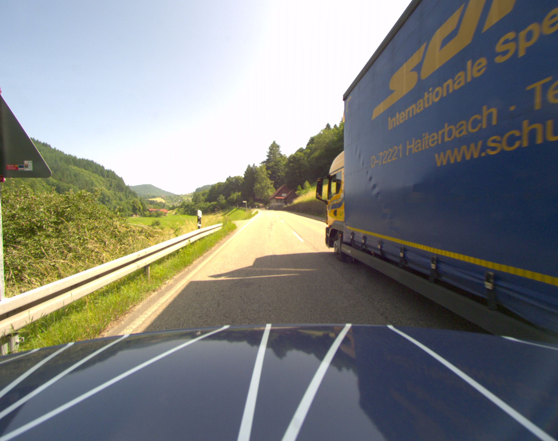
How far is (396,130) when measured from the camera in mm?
3138

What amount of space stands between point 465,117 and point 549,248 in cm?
119

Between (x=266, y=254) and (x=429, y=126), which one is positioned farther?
(x=266, y=254)

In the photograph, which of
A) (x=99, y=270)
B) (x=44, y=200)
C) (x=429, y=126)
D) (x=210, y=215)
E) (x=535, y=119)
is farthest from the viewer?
(x=210, y=215)

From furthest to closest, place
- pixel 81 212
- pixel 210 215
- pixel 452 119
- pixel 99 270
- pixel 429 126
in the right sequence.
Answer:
pixel 210 215 → pixel 81 212 → pixel 99 270 → pixel 429 126 → pixel 452 119

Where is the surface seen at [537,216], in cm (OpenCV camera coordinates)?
(164, -3, 159)

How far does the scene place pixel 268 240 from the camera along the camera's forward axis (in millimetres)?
11004

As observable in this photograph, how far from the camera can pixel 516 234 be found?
172 centimetres

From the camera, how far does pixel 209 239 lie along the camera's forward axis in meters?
8.96

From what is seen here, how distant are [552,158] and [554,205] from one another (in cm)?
28

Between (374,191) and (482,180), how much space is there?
186 centimetres

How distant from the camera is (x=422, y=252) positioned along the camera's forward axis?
2732mm

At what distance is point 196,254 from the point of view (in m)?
7.29

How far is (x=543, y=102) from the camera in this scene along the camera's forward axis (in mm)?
1516

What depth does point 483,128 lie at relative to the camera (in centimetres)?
192

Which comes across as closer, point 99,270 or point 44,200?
point 99,270

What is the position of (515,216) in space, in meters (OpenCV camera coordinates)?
(1.63, -0.04, 1.71)

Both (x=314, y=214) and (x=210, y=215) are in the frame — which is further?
(x=314, y=214)

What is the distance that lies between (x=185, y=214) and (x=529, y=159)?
8028 millimetres

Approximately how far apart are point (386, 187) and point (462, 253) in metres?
1.48

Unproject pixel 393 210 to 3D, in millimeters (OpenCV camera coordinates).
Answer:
(1545, -142, 3280)

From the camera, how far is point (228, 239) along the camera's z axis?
11677 millimetres

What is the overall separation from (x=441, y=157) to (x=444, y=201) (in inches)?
17.2
